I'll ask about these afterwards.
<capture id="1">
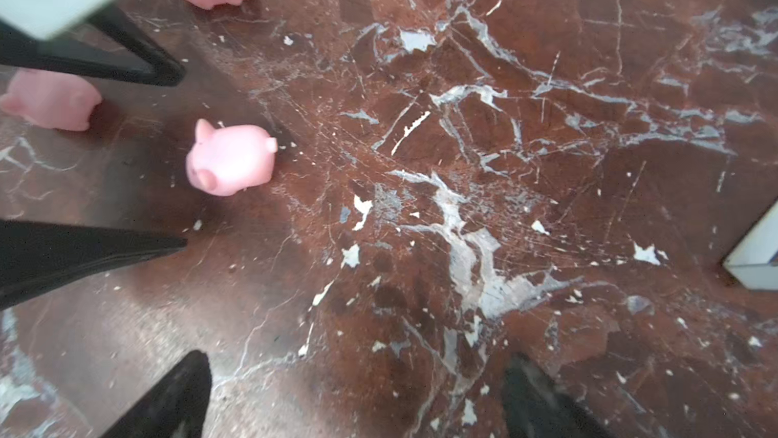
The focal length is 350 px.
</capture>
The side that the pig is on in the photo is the left.
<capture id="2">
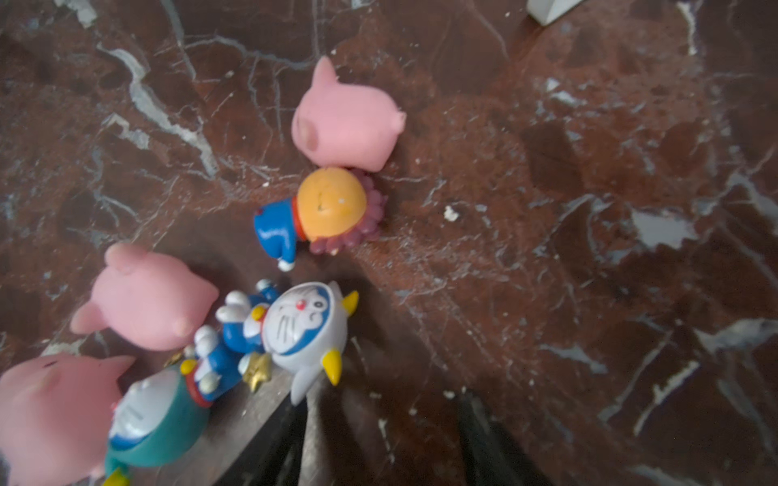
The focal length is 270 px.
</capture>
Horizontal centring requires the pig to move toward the right.
